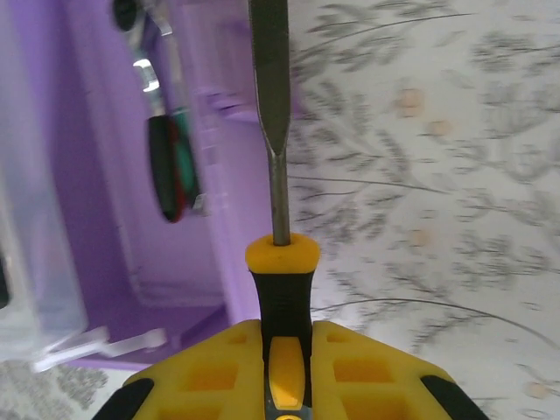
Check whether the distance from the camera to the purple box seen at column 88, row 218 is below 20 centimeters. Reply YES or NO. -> NO.
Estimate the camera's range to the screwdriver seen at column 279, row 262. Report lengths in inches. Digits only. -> 3.0
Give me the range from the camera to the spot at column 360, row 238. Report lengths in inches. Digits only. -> 7.3
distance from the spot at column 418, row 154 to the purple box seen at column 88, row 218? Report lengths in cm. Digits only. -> 22.2
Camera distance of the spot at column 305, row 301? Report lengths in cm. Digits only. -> 7.8
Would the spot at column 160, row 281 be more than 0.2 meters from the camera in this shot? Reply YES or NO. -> YES.
